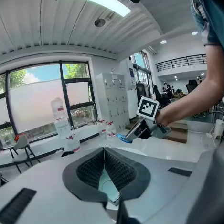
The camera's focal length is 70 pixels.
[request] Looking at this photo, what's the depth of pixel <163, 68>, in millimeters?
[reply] roughly 6491 mm
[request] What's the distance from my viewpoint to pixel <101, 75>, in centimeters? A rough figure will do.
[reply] roughly 207 cm
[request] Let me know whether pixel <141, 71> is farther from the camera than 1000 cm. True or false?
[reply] false
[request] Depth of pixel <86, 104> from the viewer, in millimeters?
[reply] roughly 2528 mm
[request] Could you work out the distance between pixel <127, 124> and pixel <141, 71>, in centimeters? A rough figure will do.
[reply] roughly 467 cm
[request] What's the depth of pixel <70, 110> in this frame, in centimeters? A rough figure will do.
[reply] roughly 217 cm
